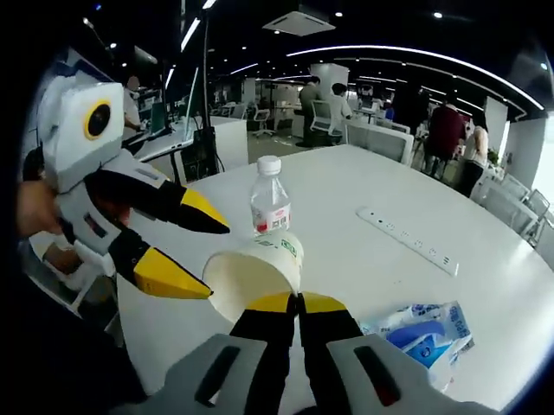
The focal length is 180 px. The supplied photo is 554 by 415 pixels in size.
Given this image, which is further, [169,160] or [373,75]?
[373,75]

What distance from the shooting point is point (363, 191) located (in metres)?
0.557

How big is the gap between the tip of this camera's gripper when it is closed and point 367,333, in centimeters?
16.3

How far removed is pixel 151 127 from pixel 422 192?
1.761m

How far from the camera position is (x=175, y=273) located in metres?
0.085

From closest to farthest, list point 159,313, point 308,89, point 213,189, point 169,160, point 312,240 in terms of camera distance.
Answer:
point 159,313, point 312,240, point 213,189, point 169,160, point 308,89

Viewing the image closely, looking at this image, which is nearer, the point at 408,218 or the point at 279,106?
the point at 408,218

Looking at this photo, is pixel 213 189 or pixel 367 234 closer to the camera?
pixel 367 234

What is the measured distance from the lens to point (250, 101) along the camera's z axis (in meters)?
4.613

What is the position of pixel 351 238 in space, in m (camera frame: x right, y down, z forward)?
(0.128, 0.062, 0.381)

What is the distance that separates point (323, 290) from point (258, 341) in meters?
0.240

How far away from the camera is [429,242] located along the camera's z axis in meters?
0.365

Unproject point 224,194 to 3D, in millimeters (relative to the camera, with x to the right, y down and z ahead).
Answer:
(-200, -44, 511)

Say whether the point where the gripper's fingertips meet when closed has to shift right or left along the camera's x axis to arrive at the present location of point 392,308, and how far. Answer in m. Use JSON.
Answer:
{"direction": "right", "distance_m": 0.154}

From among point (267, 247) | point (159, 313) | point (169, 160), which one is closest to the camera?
point (267, 247)

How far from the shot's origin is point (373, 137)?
0.945 meters

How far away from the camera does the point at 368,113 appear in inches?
127.73

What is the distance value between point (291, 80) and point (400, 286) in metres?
5.922

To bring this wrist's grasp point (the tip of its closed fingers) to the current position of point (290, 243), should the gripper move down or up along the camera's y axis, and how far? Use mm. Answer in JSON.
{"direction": "up", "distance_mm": 28}

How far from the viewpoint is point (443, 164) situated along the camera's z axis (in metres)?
1.983

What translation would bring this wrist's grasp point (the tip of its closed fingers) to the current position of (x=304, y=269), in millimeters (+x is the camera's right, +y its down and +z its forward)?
(9, 50, 185)

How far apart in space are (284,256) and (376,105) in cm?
410.3

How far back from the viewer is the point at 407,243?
1.202 feet

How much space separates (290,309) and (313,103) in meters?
3.513

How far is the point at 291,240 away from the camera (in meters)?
0.154

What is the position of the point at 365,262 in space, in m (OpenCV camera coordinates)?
(0.141, 0.102, 0.326)

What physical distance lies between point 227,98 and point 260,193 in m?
5.856
